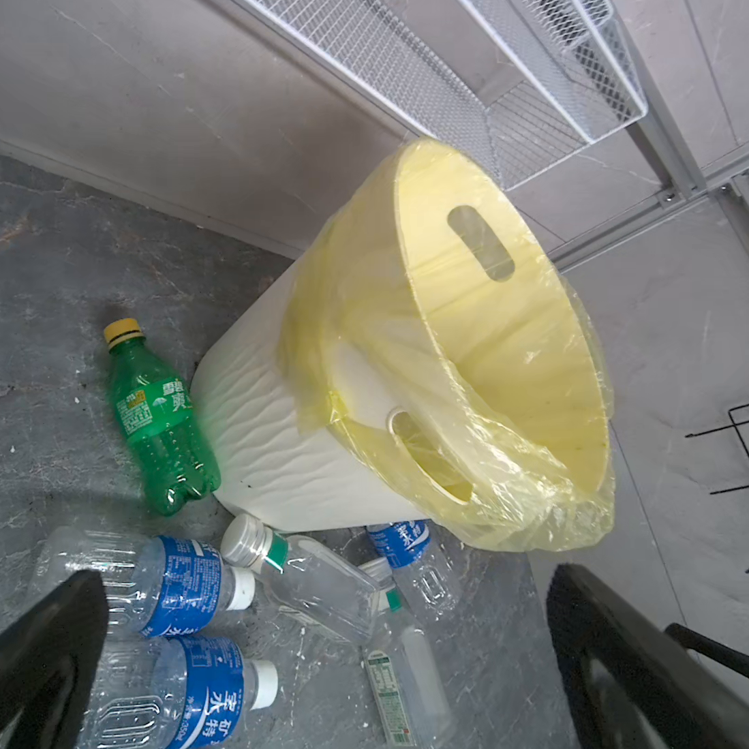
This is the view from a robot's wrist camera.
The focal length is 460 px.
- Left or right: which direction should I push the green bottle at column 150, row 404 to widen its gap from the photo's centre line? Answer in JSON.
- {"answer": "left"}
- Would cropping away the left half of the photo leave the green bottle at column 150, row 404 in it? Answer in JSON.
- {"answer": "no"}
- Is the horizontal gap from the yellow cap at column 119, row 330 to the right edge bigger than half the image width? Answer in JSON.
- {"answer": "yes"}
